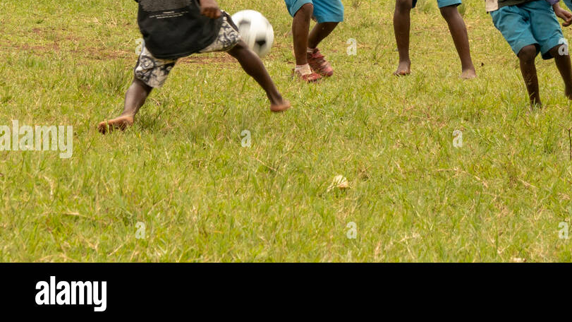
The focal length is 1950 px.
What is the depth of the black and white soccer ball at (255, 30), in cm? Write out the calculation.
Endpoints: (238, 11), (270, 50)
Real size ≈ 35.8 cm
Size in pixels = √((270 − 238)² + (50 − 11)²) = 50 px
Distance = focal length × real size / size in pixels = 1950 × 35.8 / 50 = 1396.2 cm
